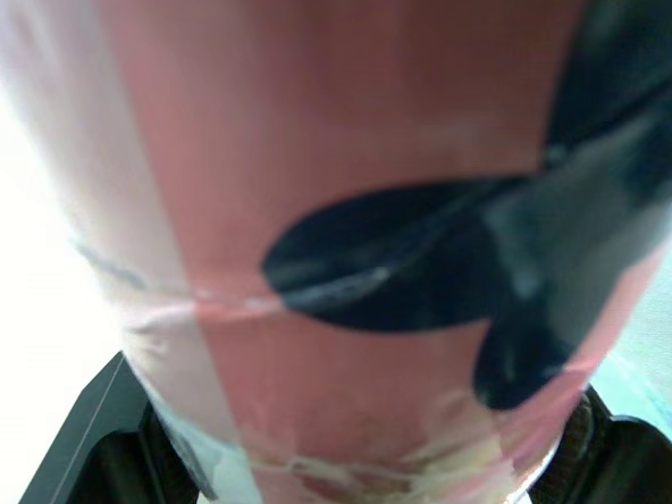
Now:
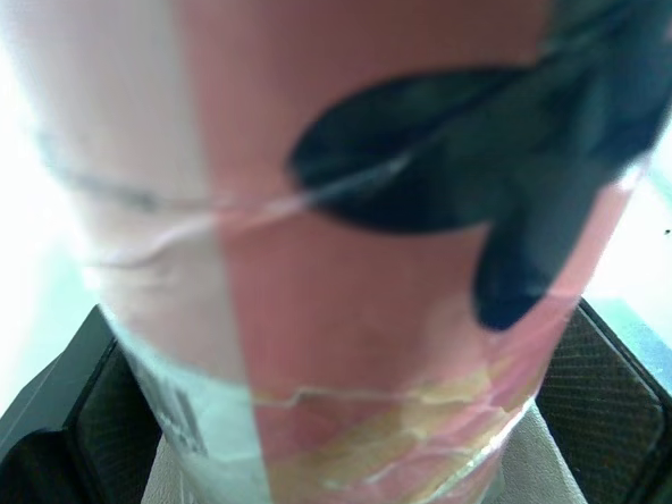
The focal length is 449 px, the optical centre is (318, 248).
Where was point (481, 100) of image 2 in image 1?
moved
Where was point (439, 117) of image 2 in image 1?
moved
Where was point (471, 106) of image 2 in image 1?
moved
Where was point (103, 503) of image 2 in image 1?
on the gripper
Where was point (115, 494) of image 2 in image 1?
on the gripper
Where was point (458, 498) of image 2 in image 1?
out of view
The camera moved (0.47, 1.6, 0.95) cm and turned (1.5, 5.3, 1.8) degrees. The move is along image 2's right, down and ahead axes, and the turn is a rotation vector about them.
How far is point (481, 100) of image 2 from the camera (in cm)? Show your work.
In image 1: it moved, so can't triangulate
Depth ~ 4.7 cm
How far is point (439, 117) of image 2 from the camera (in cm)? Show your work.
In image 1: it moved, so can't triangulate
Depth ~ 4.5 cm
